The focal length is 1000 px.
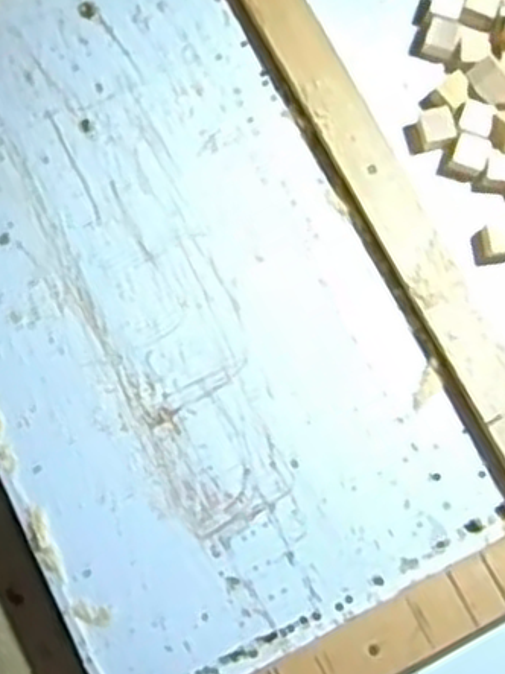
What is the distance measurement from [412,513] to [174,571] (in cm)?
7.5

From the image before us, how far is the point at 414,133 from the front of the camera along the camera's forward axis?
12.95 inches

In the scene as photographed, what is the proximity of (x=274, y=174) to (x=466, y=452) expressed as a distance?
0.107m

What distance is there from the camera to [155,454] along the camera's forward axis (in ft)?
1.034

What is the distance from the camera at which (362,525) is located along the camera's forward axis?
0.313 m

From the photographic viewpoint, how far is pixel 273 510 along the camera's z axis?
31.3 cm

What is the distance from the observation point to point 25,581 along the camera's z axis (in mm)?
328

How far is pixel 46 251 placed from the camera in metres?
0.323

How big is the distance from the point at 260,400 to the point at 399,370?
0.045 meters

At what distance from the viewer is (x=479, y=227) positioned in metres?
0.324

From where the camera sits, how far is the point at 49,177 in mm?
326

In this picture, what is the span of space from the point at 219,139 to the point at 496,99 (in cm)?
9.0

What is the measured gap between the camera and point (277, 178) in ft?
1.069

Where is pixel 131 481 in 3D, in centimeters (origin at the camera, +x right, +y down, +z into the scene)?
(-3.8, 4.4, 31.4)

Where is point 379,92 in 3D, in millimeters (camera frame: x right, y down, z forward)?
(42, -82, 331)

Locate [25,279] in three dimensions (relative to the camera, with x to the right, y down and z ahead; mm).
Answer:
(-74, -19, 322)

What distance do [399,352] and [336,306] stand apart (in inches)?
0.95

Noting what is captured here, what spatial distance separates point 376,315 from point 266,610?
0.316ft
